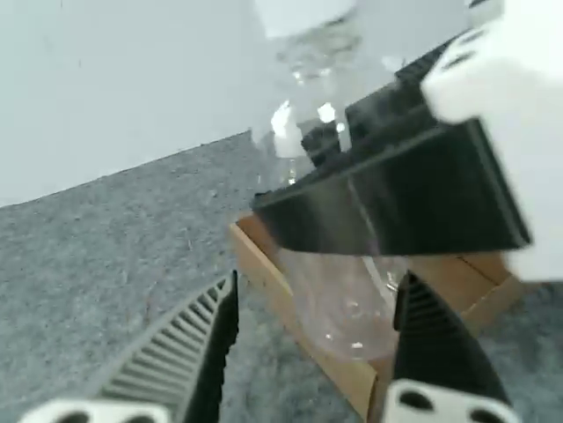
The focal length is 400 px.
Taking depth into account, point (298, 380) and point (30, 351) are 19cm apart.
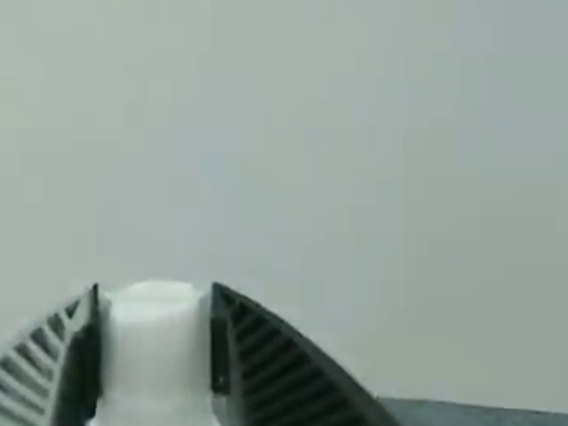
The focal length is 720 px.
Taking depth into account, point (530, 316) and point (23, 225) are 39cm apart.
